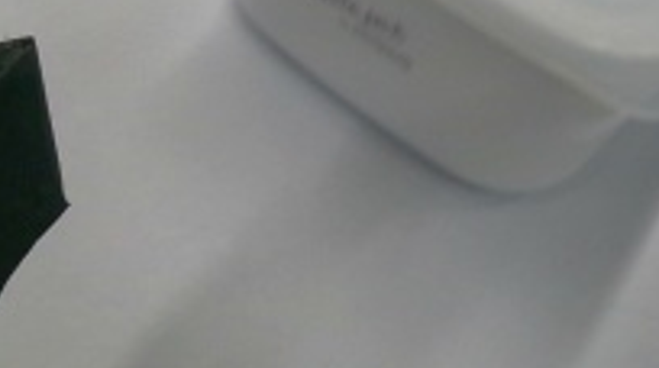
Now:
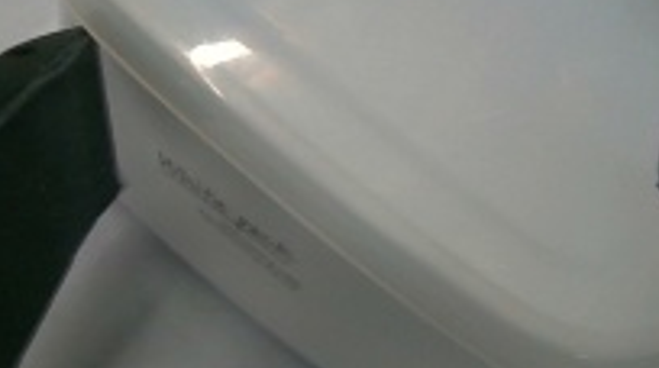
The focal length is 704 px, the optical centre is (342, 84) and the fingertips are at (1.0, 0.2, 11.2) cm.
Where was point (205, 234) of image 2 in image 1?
[340, 41]
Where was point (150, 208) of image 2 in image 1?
[296, 36]
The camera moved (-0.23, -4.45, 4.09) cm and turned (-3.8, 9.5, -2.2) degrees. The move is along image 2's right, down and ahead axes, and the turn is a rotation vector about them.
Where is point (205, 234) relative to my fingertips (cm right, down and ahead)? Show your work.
In image 1: (340, 41)
Lens distortion: small
Corrected for the turn = (340, 41) rotated by (3.8, -9.5, 2.2) degrees = (224, -9)
Parallax in y = -9 - 234 = -243 px
Pixels from centre = -9 - 84 = -93 px
Depth = (focal length × move down - pixels from centre × move ahead) / parallax = (704 × (-4.45) - (-93) × 4.09) / (-243) = (-3132.8 - (-380.37)) / (-243) = -2752.43 / (-243) = 11.3 cm
Right of the camera = (x - centre x) × depth / focal length = (205 - 342) × 11.3 / 704 = -2.2 cm
Down from the camera = (y - centre y) × depth / focal length = (234 - 84) × 11.3 / 704 = 2.4 cm
Offset = (right, down, depth) - fingertips = (-2.2, 2.4, 11.3) - (1.0, 0.2, 11.2) = (-3.2, 2.2, 0.1) cm
Between the fingers? no
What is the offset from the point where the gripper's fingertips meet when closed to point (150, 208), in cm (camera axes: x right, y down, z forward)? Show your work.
In image 1: (296, 36)
Lens distortion: small
Corrected for the turn = (296, 36) rotated by (3.8, -9.5, 2.2) degrees = (178, -17)
Parallax in y = -17 - 208 = -225 px
Pixels from centre = -17 - 84 = -101 px
Depth = (focal length × move down - pixels from centre × move ahead) / parallax = (704 × (-4.45) - (-101) × 4.09) / (-225) = (-3132.8 - (-413.09)) / (-225) = -2719.71 / (-225) = 12.1 cm
Right of the camera = (x - centre x) × depth / focal length = (150 - 342) × 12.1 / 704 = -3.3 cm
Down from the camera = (y - centre y) × depth / focal length = (208 - 84) × 12.1 / 704 = 2.1 cm
Offset = (right, down, depth) - fingertips = (-3.3, 2.1, 12.1) - (1.0, 0.2, 11.2) = (-4.3, 1.9, 0.9) cm
Between the fingers? no
